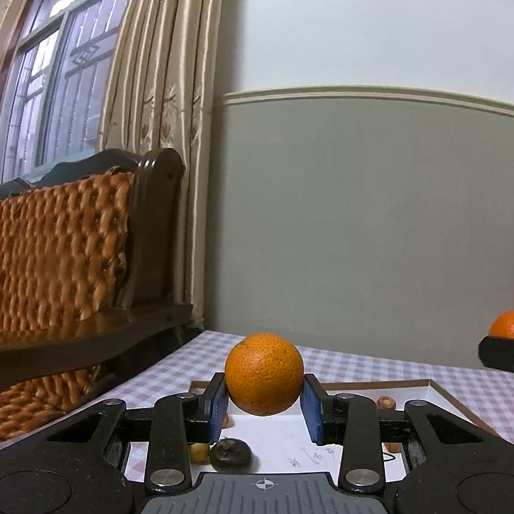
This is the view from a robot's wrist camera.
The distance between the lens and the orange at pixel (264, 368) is 13.3 centimetres.
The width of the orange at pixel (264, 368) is 3.3 centimetres.
